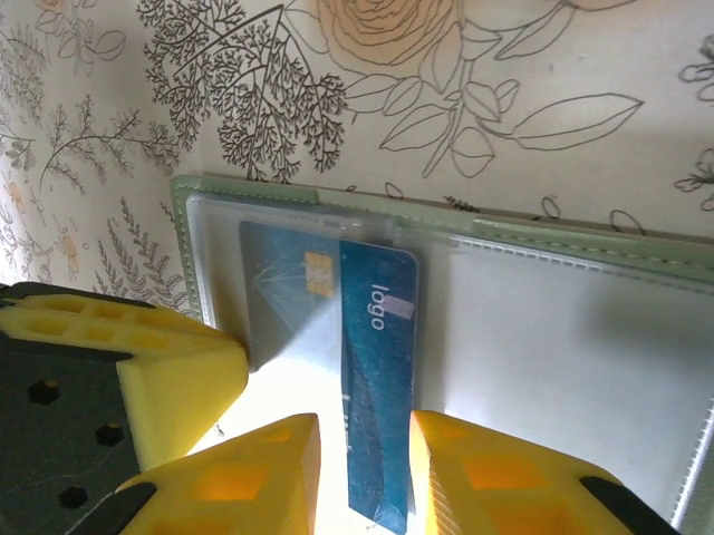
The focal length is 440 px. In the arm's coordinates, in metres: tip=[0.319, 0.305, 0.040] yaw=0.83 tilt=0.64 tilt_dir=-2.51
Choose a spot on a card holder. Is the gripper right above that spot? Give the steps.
Card holder: pixel (566, 339)
Going straight down, the gripper lands at: (408, 392)
Error right in the image ≈ 0.033 m
Error up in the image ≈ 0.023 m
Image right, in the arm's axes = (cos(yaw), sin(yaw)) = (cos(0.83), sin(0.83)) = (0.675, 0.738)
Image up, in the arm's axes = (-sin(yaw), cos(yaw)) = (-0.738, 0.675)
Move = error right × image right + error up × image up = 0.033 × (0.675, 0.738) + 0.023 × (-0.738, 0.675) = (0.005, 0.040) m
Target = tip + move = (0.319, 0.305) + (0.005, 0.040) = (0.324, 0.345) m
Distance to move = √(0.005² + 0.040²) = 0.040 m
Lined up (within 0.02 m)? 0.040 ≥ 0.02, so no
